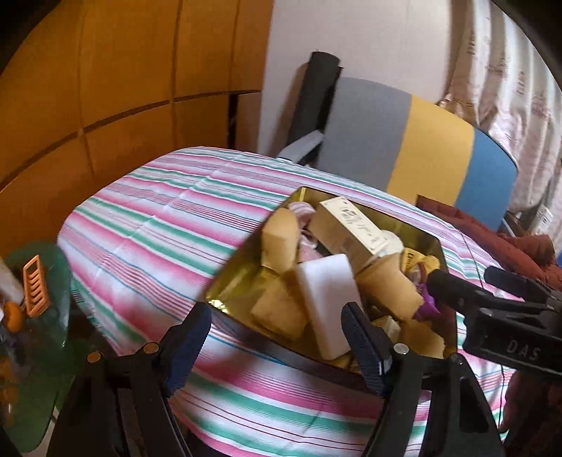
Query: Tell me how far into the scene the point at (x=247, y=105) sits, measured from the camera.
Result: 1072 mm
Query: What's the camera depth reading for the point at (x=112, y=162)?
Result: 499 mm
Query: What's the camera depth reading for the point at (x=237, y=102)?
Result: 966 mm
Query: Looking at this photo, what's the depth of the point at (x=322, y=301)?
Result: 186 mm
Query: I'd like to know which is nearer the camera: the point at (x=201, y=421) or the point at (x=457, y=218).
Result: The point at (x=201, y=421)
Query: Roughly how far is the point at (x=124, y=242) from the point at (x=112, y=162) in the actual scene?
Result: 420 mm
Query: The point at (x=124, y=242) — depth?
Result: 295 mm
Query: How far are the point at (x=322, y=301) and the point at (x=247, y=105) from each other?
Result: 1260 mm
